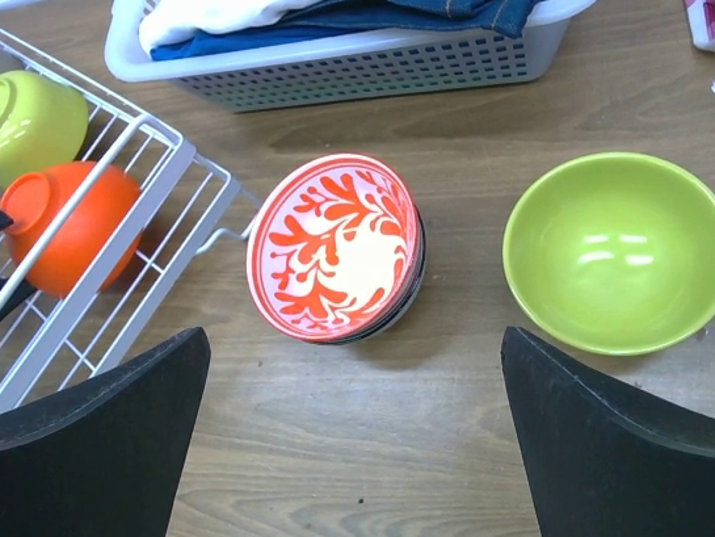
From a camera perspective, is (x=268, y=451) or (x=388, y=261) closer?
(x=388, y=261)

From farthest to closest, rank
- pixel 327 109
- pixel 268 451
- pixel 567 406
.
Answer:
pixel 327 109 → pixel 268 451 → pixel 567 406

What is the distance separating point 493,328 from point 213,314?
215 mm

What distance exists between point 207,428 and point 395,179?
8.96 inches

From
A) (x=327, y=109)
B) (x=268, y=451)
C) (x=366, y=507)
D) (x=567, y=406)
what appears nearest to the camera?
(x=567, y=406)

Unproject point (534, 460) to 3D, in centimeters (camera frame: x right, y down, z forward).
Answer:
(4.2, 4.5, 12.0)

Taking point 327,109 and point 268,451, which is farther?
point 327,109

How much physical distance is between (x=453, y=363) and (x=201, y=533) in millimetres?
209

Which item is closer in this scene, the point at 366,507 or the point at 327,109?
the point at 366,507

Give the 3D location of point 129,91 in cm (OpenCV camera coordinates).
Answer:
(-23.1, -17.9, 52.7)

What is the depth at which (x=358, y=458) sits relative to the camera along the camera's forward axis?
0.331 m

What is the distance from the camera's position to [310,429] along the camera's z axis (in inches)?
13.71

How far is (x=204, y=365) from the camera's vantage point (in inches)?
5.86

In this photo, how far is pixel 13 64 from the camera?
511 millimetres

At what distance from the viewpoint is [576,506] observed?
94 millimetres

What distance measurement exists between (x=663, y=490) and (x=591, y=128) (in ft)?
1.084

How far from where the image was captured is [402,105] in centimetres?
40.6

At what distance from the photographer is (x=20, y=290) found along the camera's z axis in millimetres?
409

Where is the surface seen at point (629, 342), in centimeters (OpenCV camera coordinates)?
(13.8, 3.7, 25.5)

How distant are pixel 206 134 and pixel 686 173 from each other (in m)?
0.379

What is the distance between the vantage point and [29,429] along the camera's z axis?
81mm

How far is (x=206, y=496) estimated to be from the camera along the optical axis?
14.12 inches

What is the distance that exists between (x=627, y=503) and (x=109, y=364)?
36.1 centimetres
